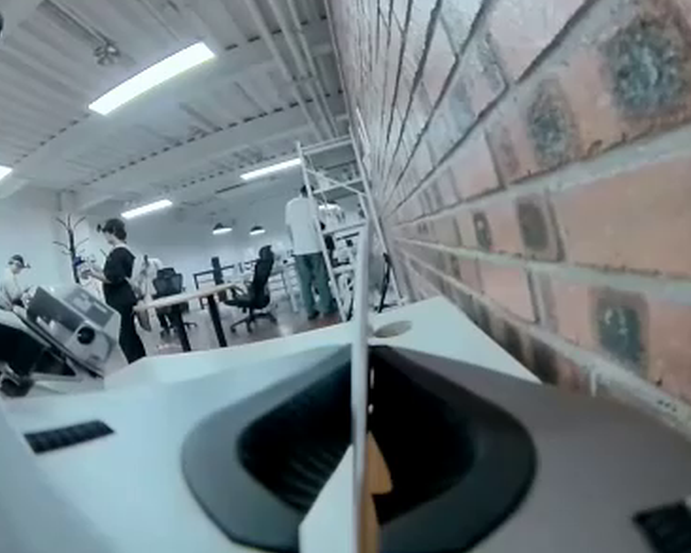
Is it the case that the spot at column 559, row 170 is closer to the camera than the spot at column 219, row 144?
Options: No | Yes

Yes

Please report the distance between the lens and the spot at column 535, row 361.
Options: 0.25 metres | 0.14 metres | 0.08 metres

0.25 metres

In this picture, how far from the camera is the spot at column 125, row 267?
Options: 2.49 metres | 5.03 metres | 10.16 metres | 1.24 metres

2.49 metres

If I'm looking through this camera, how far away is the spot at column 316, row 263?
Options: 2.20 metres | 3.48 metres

3.48 metres

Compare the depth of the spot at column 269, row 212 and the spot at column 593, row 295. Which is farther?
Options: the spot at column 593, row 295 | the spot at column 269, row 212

the spot at column 269, row 212

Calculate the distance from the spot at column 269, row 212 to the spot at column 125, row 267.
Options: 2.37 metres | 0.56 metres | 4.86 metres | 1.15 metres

2.37 metres

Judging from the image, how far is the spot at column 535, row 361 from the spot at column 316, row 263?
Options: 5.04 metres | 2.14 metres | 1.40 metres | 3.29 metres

3.29 metres

